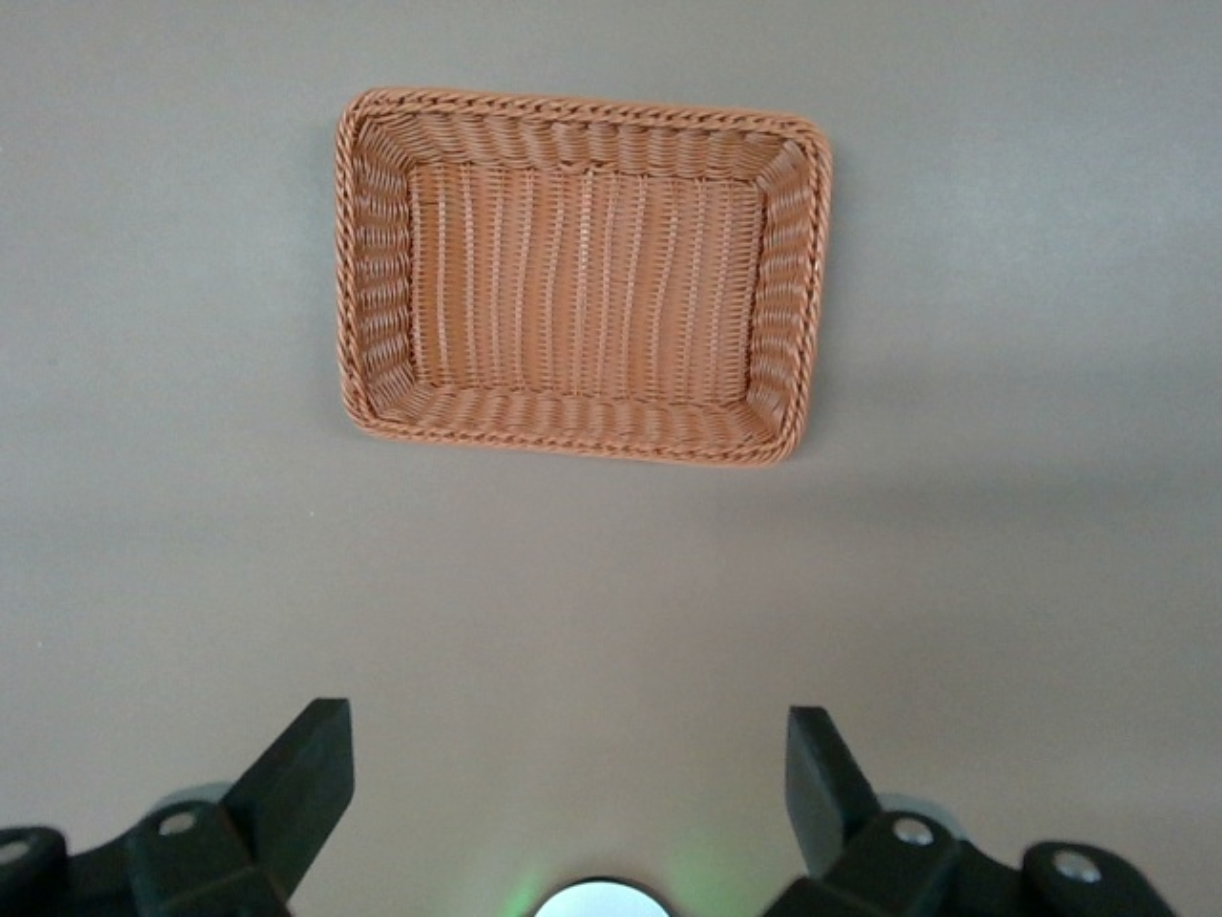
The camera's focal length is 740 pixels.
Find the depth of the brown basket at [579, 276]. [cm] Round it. Approximately 58 centimeters.
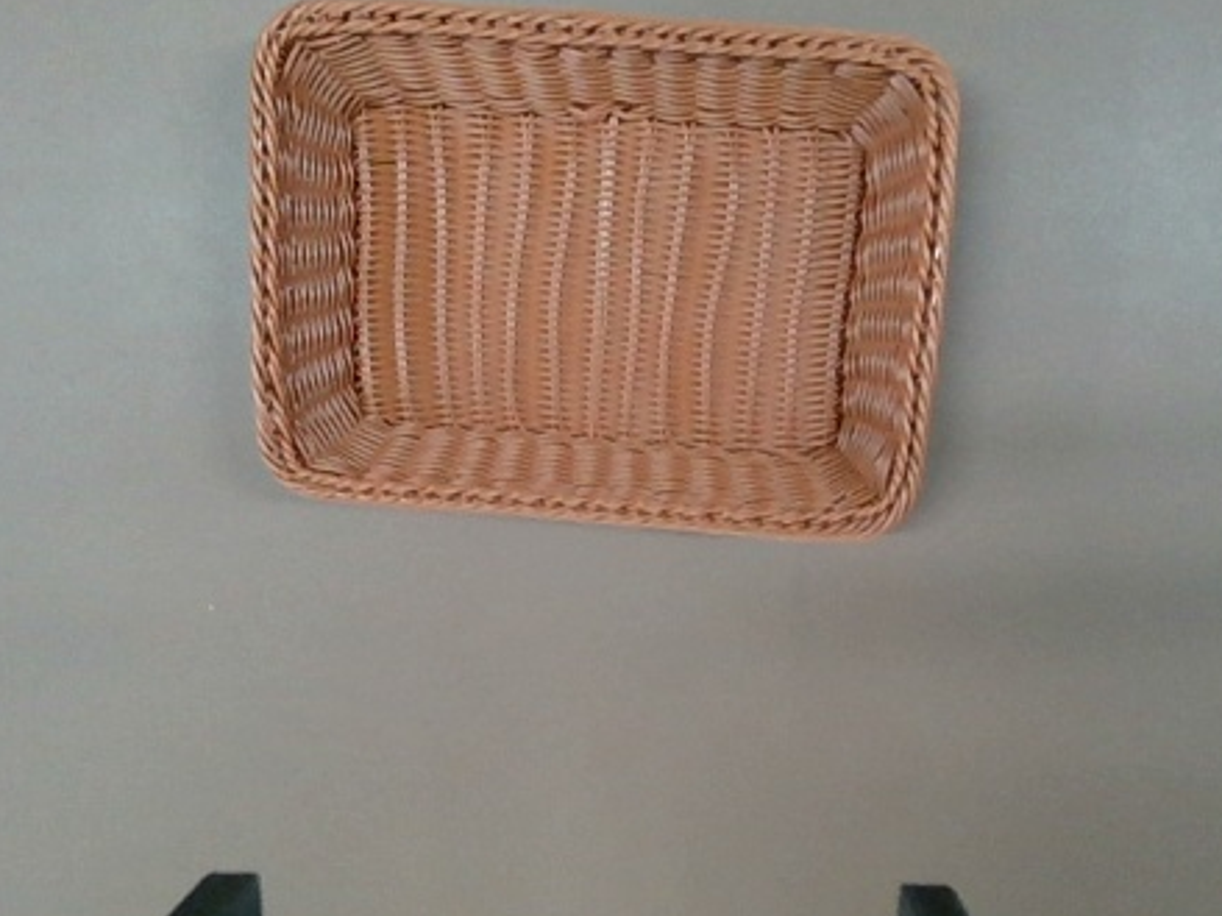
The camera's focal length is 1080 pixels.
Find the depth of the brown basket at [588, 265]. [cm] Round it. Approximately 60 centimeters.
